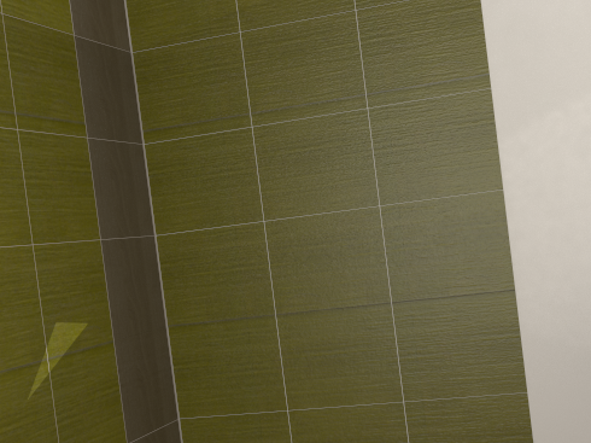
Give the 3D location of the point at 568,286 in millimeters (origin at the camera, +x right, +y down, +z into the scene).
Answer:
(1104, 264, 4318)

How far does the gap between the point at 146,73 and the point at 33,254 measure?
1.31 m

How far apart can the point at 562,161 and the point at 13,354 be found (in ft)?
7.40

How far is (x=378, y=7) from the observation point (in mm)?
4525

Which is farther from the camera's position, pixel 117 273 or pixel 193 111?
pixel 193 111

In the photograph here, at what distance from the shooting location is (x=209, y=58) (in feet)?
15.6

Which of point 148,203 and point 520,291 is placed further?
point 148,203

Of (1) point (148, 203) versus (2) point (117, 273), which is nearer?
(2) point (117, 273)

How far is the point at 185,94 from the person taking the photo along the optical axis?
4.79 meters

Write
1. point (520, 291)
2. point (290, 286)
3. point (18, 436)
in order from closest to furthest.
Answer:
point (18, 436) < point (520, 291) < point (290, 286)

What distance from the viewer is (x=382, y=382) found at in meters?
4.55

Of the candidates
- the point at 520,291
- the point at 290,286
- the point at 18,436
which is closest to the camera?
the point at 18,436

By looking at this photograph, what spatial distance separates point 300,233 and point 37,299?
1274 millimetres

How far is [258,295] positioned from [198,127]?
791mm

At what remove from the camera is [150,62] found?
190 inches

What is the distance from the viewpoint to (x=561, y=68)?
4.31 m

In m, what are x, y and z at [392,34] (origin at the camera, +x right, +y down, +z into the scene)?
(0.41, -0.78, 4.51)

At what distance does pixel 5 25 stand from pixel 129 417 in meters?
1.62

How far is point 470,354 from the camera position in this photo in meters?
4.43

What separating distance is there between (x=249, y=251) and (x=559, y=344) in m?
1.38

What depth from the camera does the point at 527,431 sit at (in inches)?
172

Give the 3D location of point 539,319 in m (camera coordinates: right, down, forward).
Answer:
(1.00, 0.40, 4.35)

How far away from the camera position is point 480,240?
174 inches
